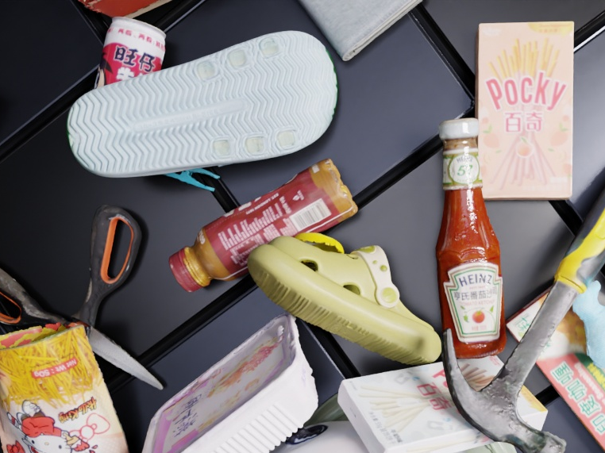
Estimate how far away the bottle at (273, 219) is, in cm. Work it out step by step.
Opposite edges: (175, 278), (346, 186)
Real size ≈ 17.8 cm
Apparent size = √((346 − 175)² + (278 − 186)²) = 194 px
Focal length ≈ 730 px
Distance from the camera = focal length × real size ÷ apparent size = 730 × 17.8 ÷ 194 = 67.0 cm
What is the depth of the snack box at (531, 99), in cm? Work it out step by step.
Opposite edges: (525, 22), (525, 199)
Real size ≈ 16.0 cm
Apparent size = 199 − 22 = 177 px
Distance from the camera = focal length × real size ÷ apparent size = 730 × 16.0 ÷ 177 = 66.0 cm
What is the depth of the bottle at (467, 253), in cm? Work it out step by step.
Opposite edges: (458, 118), (476, 358)
Real size ≈ 21.0 cm
Apparent size = √((476 − 458)² + (358 − 118)²) = 241 px
Distance from the camera = focal length × real size ÷ apparent size = 730 × 21.0 ÷ 241 = 63.6 cm
